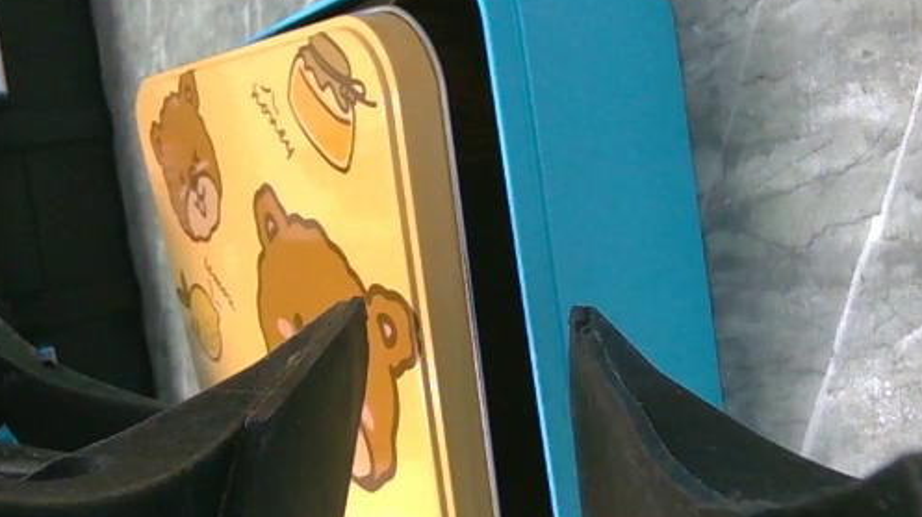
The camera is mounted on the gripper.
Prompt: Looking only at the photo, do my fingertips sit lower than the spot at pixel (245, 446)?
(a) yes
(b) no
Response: b

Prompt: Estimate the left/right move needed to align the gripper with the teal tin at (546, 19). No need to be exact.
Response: right 16 mm

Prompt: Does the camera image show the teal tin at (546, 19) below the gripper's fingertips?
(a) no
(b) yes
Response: a

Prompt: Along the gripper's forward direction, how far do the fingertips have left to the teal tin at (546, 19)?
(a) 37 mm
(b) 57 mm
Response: b

